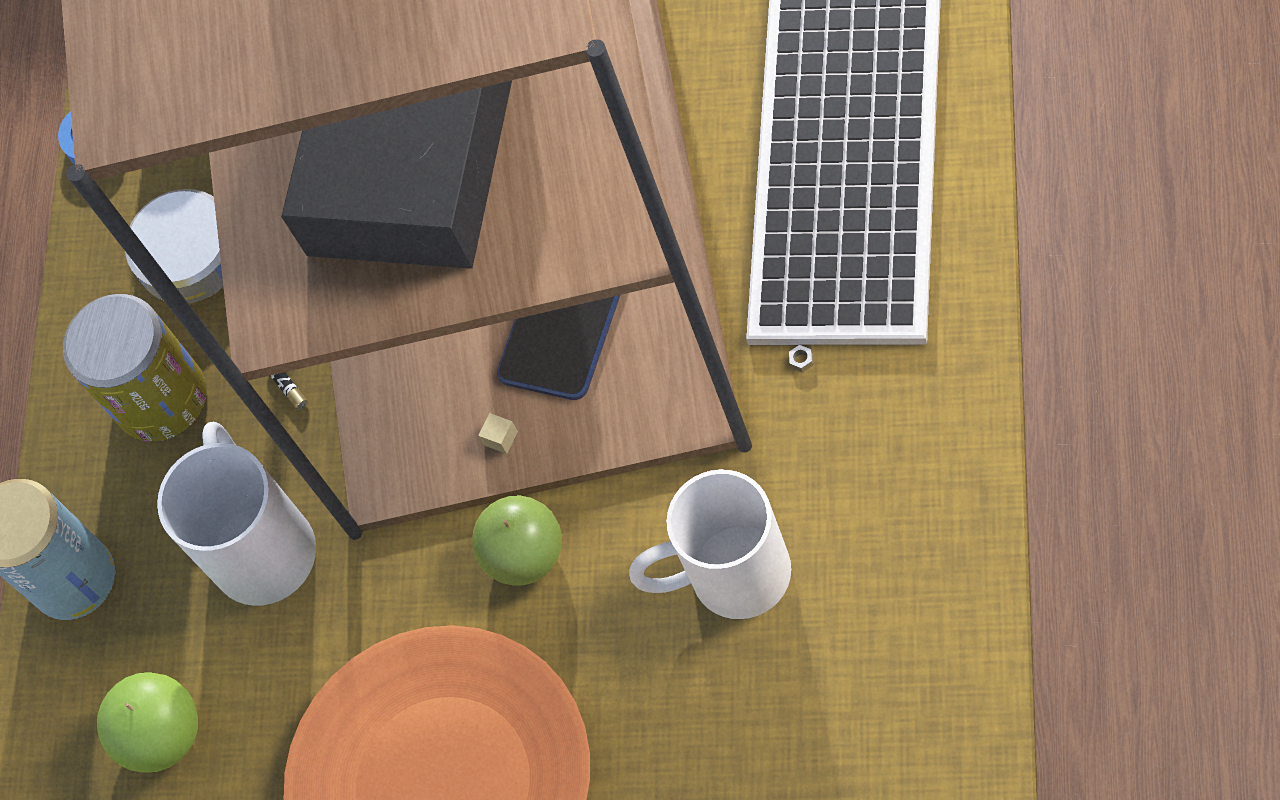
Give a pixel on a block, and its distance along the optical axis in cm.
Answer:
[498,433], 193.8 cm

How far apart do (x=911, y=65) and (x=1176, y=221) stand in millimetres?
1038

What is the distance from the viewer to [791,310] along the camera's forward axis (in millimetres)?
1951

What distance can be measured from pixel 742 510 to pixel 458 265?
0.986 feet

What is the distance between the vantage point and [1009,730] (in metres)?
1.815

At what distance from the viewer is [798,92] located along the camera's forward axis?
6.645 feet

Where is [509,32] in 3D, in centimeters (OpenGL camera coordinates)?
(-7.0, 19.7, -144.7)

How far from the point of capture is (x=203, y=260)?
80.14 inches

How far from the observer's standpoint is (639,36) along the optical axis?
2073mm

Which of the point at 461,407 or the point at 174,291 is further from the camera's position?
the point at 461,407

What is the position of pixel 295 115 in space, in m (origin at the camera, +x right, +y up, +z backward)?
(-0.185, 0.153, -1.451)

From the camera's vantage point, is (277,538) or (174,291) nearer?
(174,291)

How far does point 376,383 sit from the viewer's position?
1993 millimetres

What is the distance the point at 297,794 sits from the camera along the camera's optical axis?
1867 mm

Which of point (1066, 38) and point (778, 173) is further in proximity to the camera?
point (1066, 38)

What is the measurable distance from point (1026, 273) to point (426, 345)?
114.9cm

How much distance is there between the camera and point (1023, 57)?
10.140ft

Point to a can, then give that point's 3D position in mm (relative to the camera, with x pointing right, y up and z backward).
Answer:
(134, 367), at (-360, 23, -1922)

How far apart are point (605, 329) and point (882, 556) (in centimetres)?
26.7
